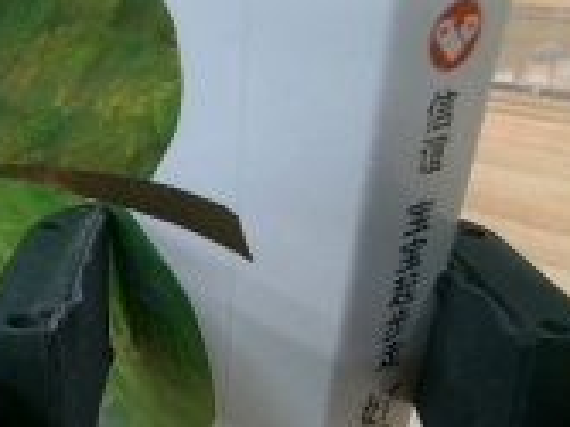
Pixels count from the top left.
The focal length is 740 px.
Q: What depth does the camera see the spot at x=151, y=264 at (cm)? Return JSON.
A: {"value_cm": 9.0}
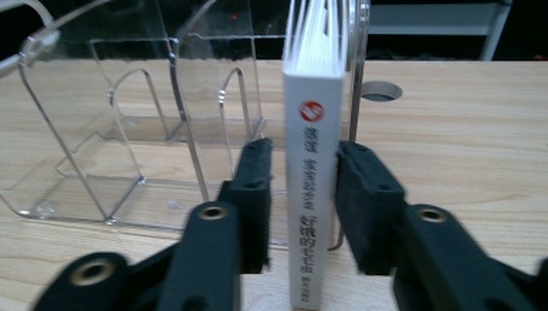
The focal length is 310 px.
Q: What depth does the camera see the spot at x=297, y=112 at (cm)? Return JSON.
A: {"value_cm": 8.2}
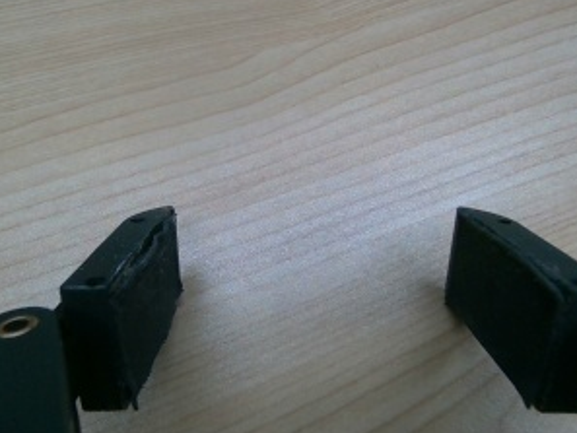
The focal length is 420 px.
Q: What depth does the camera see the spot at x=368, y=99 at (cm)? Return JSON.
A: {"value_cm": 13.8}
